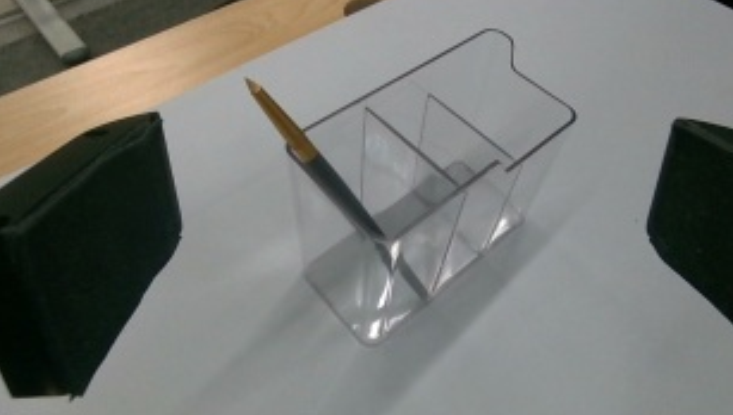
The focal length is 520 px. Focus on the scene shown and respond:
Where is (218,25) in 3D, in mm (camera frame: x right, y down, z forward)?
(-127, -158, 444)

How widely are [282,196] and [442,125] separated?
11.2 centimetres

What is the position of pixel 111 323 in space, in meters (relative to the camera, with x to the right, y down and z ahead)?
(-0.035, 0.016, 0.074)

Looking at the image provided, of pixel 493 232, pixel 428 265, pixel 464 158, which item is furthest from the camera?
pixel 493 232

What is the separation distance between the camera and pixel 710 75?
0.39 m

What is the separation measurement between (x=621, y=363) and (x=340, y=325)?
0.470 feet

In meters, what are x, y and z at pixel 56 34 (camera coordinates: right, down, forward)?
(-0.810, -0.453, 1.355)

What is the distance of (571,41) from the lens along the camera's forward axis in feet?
1.36

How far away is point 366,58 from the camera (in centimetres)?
39.1

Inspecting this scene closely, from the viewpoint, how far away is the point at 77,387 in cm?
6.7

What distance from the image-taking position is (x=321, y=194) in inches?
7.68

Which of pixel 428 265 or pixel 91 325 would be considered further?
pixel 428 265

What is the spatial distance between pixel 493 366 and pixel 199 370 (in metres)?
0.14

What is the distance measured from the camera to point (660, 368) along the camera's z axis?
0.845 ft

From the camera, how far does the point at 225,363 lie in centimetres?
25.3

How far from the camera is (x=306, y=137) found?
0.21 m

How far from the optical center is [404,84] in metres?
0.23

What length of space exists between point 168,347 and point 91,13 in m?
1.53

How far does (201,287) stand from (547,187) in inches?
8.42

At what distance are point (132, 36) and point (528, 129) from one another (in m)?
1.43

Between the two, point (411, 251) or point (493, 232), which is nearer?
point (411, 251)

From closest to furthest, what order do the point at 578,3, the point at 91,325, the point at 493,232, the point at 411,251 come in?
the point at 91,325
the point at 411,251
the point at 493,232
the point at 578,3
